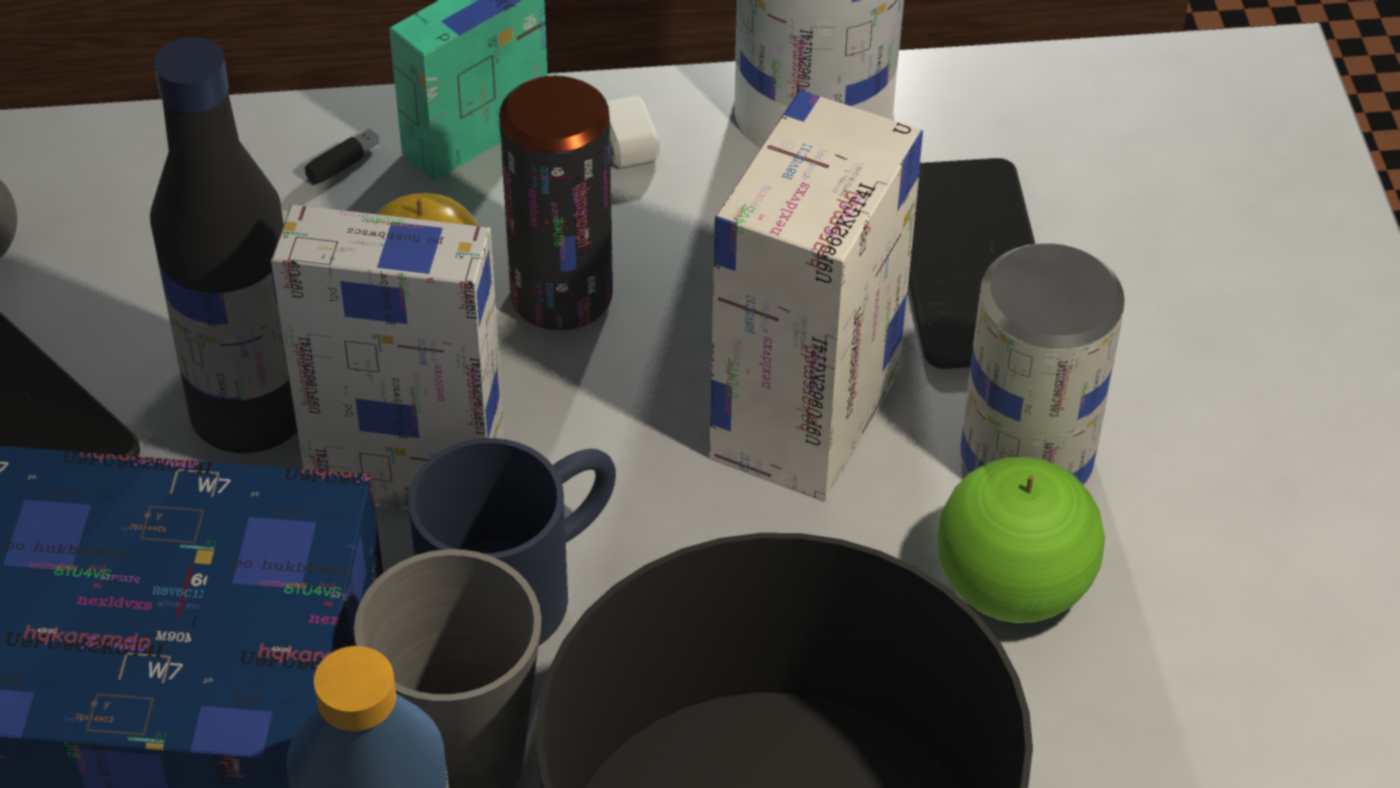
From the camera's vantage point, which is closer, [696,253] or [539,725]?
[539,725]

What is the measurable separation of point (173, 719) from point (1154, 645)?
0.452 m

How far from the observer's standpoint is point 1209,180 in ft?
4.810

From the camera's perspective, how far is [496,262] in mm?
1420

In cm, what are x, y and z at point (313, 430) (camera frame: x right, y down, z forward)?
(-18.2, 1.7, 127.8)

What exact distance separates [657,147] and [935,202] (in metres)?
0.152

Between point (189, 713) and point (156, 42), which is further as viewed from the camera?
point (156, 42)

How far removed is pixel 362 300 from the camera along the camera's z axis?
120.3cm

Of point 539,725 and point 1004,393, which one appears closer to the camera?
point 539,725

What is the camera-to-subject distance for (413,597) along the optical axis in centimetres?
117.0

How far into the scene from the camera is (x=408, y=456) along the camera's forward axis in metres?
1.282

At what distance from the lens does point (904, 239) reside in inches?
50.56

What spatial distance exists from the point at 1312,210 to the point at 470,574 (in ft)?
1.777

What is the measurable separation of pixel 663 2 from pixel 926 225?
444 millimetres

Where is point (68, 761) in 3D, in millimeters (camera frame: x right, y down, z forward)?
(-261, 152, 1123)

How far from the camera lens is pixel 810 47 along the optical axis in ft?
4.618

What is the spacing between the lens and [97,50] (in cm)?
179.0
